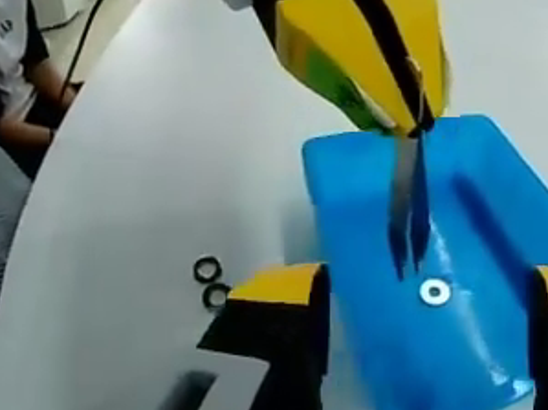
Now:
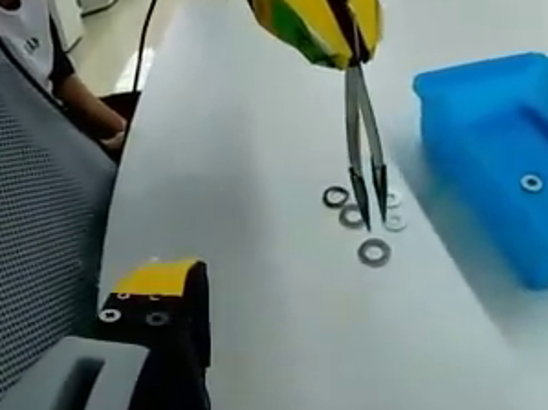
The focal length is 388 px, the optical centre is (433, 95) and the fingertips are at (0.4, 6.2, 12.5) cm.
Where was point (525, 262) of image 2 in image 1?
out of view
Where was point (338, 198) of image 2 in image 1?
[209, 272]
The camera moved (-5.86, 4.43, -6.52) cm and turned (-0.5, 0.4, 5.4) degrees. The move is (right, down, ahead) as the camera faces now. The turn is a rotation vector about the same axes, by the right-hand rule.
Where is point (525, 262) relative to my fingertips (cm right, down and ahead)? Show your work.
Match in image 1: out of view, so can't triangulate
Depth by eye ≈ 18.9 cm
Right of the camera ≈ 4.9 cm
Down from the camera ≈ 8.9 cm
From the fingertips = (right, down, depth) - fingertips = (4.9, 8.9, 18.9) - (0.4, 6.2, 12.5) = (4.5, 2.7, 6.4) cm
Between the fingers? no
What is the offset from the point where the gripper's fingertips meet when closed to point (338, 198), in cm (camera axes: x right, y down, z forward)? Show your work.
Match in image 1: (209, 272)
Lens distortion: too large to triangulate
Depth by eye ≈ 24.5 cm
Right of the camera ≈ -6.3 cm
Down from the camera ≈ 6.8 cm
From the fingertips = (right, down, depth) - fingertips = (-6.3, 6.8, 24.5) - (0.4, 6.2, 12.5) = (-6.7, 0.6, 12.0) cm
Between the fingers? no
